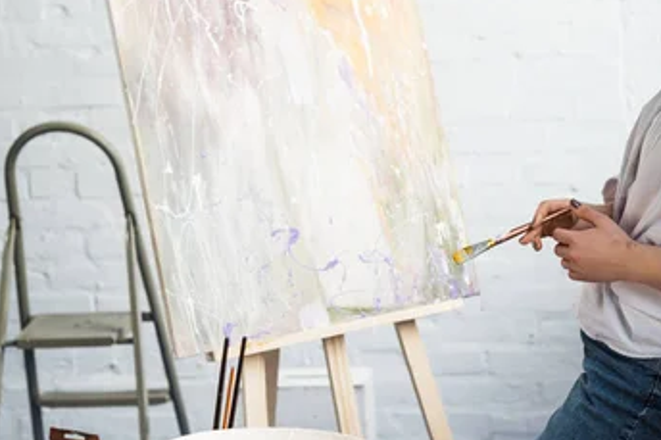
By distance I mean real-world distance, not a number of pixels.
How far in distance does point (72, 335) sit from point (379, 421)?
85 cm

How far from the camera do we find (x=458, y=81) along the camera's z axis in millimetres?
3383

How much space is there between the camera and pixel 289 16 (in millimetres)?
2318

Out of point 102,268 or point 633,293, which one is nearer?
point 633,293

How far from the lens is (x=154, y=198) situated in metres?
2.18

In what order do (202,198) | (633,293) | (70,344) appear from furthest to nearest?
(70,344), (202,198), (633,293)

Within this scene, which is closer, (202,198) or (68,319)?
(202,198)

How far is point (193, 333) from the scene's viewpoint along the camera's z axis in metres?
2.16

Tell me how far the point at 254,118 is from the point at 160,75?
0.17 meters

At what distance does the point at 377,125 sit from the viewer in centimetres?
232

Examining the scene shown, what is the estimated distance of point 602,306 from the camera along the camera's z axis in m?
1.88

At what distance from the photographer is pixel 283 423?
3560 millimetres

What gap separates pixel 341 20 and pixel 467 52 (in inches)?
42.3

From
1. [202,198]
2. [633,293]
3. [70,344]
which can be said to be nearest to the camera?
[633,293]

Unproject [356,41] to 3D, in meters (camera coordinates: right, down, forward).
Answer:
(0.04, -0.31, 2.34)

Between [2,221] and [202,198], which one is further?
[2,221]

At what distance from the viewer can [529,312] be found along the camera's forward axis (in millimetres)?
3438

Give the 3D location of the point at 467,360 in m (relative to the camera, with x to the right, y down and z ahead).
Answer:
(0.35, 0.35, 3.47)

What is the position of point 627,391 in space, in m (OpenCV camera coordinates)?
(0.40, 0.23, 1.82)

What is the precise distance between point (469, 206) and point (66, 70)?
1080 millimetres

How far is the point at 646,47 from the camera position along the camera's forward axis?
3295mm

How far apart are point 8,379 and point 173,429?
45 centimetres

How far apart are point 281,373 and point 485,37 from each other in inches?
39.4
